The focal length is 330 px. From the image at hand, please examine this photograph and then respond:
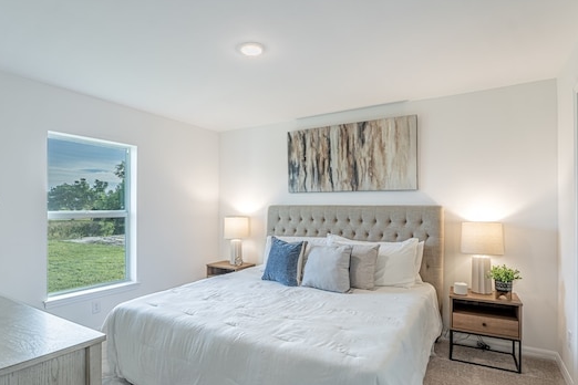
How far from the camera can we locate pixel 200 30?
81.9 inches

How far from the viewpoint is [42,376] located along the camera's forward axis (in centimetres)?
95

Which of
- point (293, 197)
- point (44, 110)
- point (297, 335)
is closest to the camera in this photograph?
point (297, 335)

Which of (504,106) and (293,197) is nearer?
(504,106)

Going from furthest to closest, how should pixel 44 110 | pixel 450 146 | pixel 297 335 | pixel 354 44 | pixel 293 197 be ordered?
pixel 293 197 → pixel 450 146 → pixel 44 110 → pixel 354 44 → pixel 297 335

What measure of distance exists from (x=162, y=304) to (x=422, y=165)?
2.79 metres

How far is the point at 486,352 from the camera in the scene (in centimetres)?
301

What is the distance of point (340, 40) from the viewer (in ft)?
7.36

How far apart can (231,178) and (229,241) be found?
0.91 metres

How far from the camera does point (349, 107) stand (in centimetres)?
372

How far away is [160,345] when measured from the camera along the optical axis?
6.40 ft

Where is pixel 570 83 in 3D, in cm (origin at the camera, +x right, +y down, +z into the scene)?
(204, -79, 255)

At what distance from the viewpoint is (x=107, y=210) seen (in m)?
3.45

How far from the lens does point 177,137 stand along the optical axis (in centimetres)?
414

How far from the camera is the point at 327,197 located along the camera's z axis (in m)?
3.95

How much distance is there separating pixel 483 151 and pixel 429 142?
1.58 feet

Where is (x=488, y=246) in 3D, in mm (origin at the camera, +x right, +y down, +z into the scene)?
(1669, 456, 2847)

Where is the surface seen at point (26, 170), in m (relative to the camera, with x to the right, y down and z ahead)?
(-2.24, -0.18, 2.69)

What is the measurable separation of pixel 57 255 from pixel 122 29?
219 cm

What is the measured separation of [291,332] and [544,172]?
2.66 metres

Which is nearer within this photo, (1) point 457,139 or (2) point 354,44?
(2) point 354,44

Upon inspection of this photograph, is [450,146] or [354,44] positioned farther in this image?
[450,146]

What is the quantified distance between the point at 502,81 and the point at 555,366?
244 centimetres
